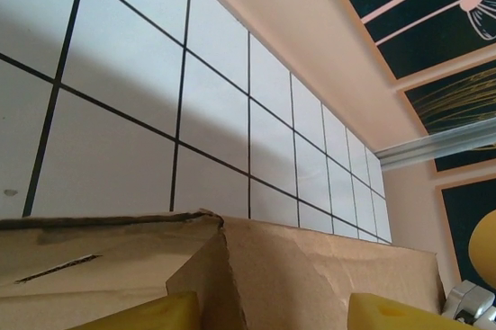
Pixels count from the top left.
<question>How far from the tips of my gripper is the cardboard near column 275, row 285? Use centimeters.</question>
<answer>Straight-line range from the fingertips to the cardboard near column 275, row 285: 0.8 cm.</answer>
